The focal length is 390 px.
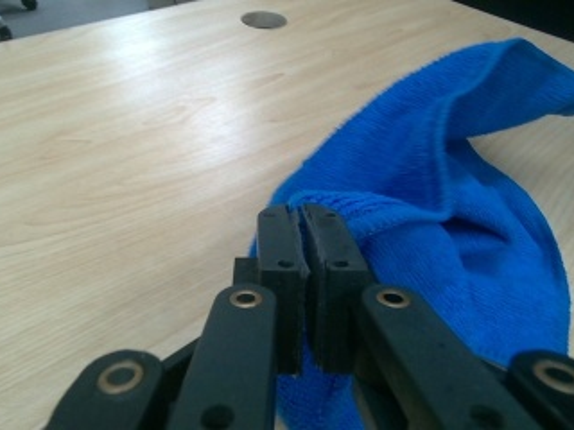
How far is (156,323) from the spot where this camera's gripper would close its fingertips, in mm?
90

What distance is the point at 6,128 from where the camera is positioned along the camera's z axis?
0.250 metres

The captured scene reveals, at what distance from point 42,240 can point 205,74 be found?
0.196 meters

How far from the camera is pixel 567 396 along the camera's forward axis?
0.055 meters

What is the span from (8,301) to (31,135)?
0.432 feet

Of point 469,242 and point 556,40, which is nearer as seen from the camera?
point 469,242

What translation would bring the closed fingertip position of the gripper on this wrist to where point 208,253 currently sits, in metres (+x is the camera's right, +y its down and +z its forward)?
(-0.041, 0.012, 0.084)

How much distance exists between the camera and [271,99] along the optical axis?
305 millimetres

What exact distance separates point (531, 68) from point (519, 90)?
11 millimetres

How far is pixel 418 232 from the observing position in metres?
0.170

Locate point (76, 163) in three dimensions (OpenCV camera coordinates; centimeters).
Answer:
(-13.2, -3.2, 23.3)

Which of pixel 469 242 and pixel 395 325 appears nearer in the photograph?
pixel 395 325

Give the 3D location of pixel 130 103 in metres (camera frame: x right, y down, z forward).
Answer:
(-0.118, -0.084, 0.284)

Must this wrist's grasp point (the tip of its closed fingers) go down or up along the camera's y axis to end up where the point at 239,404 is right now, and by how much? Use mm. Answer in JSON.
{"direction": "down", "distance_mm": 17}

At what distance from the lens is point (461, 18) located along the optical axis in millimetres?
468

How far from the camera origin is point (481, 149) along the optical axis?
0.286m

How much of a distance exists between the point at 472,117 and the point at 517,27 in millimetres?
345

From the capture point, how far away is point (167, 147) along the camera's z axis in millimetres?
252

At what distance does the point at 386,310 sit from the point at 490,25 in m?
0.503

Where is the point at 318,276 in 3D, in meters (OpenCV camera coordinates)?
(0.006, 0.013, 0.084)

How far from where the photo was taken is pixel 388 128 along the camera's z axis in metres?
0.187

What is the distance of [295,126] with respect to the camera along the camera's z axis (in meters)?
0.284

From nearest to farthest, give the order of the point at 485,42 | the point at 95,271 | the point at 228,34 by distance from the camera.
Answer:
the point at 95,271 → the point at 228,34 → the point at 485,42

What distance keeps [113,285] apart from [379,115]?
0.150 metres

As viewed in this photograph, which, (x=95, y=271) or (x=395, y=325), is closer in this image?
(x=395, y=325)

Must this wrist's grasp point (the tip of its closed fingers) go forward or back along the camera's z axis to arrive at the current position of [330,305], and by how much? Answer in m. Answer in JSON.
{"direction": "back", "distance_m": 0.034}

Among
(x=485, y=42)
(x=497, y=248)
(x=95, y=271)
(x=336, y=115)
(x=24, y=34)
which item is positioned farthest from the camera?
(x=24, y=34)
